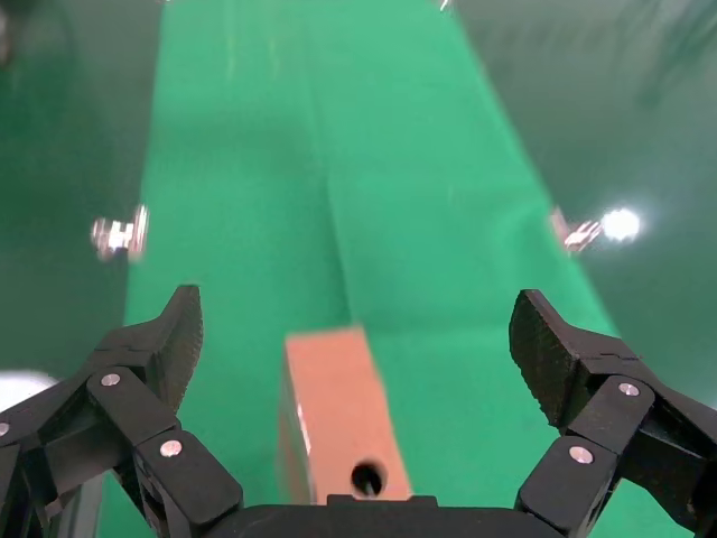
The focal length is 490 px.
Prompt: Along the viewing direction, how far away is the spot at pixel (254, 31)?
Response: 101.0 centimeters.

Prompt: What distance is there between the spot at pixel (455, 466) and the spot at pixel (496, 53)?
Response: 82.7 centimeters.

Prompt: Distance from camera to the spot at pixel (312, 25): does it exceed 50 centimeters? Write 1 for yes and 0 for no.
Response: 1

Prompt: Tell me if the spot at pixel (455, 466) is beyond 30 centimeters from the camera. Write 1 for yes and 0 for no.
Response: 1

